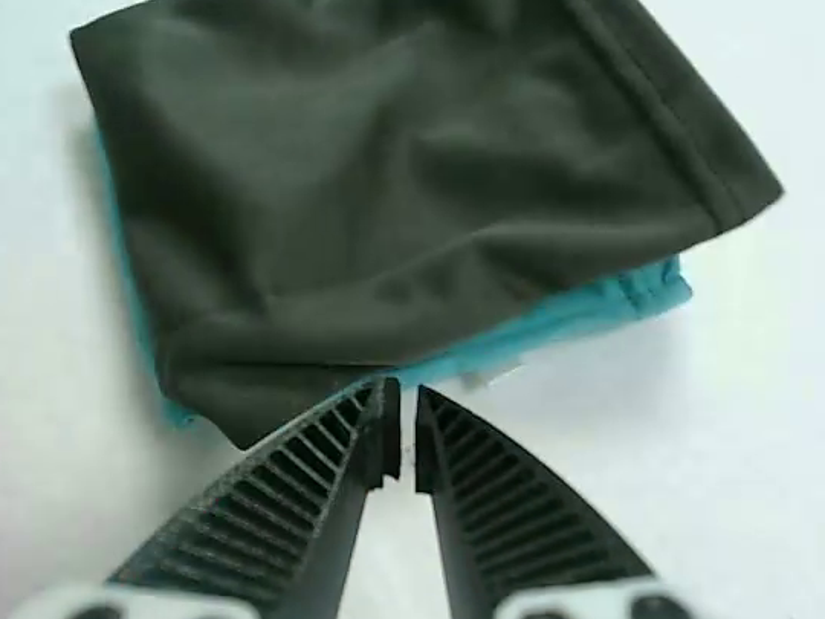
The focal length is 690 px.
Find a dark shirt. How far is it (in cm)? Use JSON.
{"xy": [394, 165], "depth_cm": 18.1}
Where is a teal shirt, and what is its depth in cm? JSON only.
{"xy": [614, 307], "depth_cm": 18.6}
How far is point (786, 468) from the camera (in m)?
0.197
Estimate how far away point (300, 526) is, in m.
0.093
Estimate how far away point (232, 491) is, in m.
0.097
